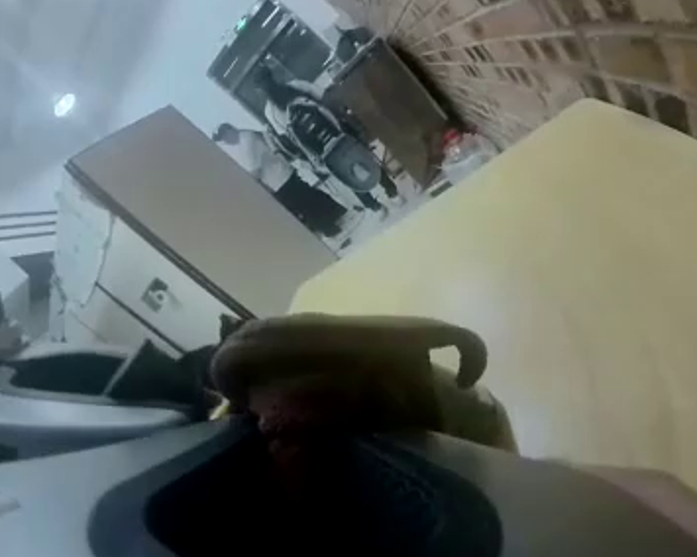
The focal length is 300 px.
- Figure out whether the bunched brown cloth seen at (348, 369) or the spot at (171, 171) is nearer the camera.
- The bunched brown cloth seen at (348, 369)
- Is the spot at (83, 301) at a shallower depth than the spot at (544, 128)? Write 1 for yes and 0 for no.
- 0
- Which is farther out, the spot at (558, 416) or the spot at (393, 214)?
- The spot at (393, 214)
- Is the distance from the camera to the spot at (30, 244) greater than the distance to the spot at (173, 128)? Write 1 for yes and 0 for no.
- 1
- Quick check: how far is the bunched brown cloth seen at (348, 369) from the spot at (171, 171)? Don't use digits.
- One hundred ninety-four centimetres
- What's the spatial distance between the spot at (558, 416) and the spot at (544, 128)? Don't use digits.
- Thirty-eight centimetres
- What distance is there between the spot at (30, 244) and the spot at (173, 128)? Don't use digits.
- Three hundred sixty-three centimetres
